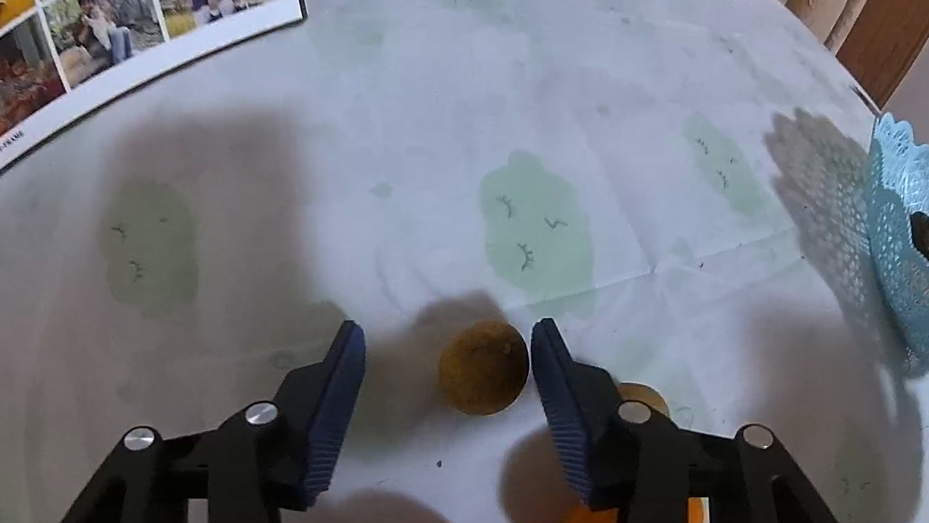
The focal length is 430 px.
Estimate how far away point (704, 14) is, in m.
0.305
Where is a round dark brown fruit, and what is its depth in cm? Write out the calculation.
Position in the image: (485, 365)
Opposite edges: (438, 367), (528, 367)
Apparent size = 528 - 438 = 90 px
Actual size ~ 2.5 cm
Depth = focal length * actual size / apparent size = 430 * 2.5 / 90 = 11.9 cm
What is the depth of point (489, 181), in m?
0.171
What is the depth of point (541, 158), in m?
0.181
